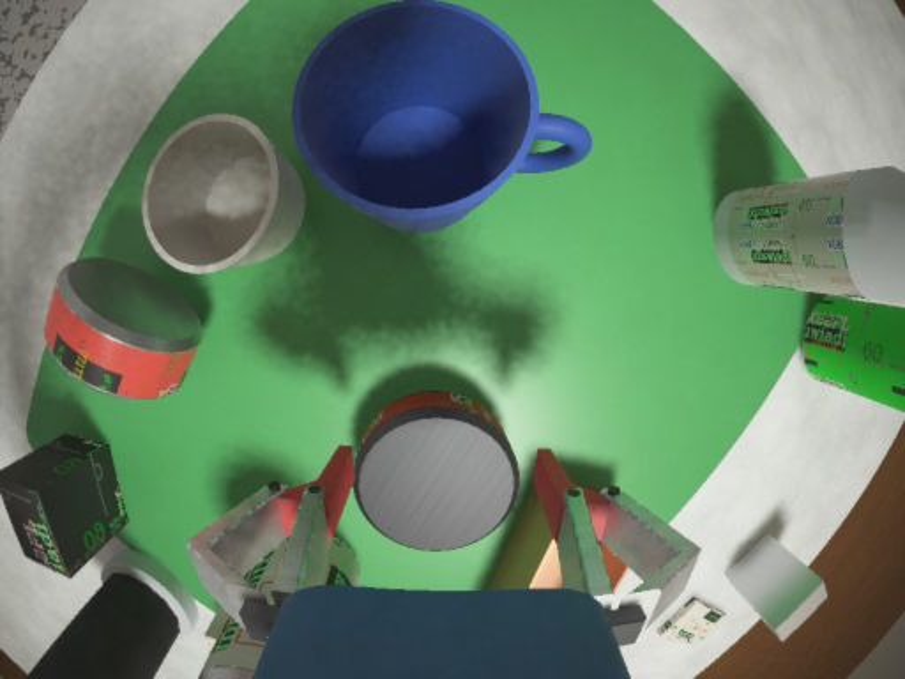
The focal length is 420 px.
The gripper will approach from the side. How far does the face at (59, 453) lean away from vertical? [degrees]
0°.
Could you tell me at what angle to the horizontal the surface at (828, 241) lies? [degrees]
90°.
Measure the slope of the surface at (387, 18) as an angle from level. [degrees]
88°.
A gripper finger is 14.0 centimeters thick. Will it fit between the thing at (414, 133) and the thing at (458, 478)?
No.
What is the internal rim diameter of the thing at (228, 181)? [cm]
6.4 centimeters.
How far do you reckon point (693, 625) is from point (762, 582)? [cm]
7.6 centimeters.
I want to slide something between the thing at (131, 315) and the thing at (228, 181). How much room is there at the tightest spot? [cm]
2.9 centimeters.
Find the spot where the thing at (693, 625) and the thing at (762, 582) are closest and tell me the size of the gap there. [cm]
2.5 centimeters.
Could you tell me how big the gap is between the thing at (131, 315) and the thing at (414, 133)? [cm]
10.0 centimeters.
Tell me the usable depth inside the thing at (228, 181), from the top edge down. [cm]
5.1 centimeters.
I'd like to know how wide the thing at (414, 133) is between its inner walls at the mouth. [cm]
7.2 centimeters.
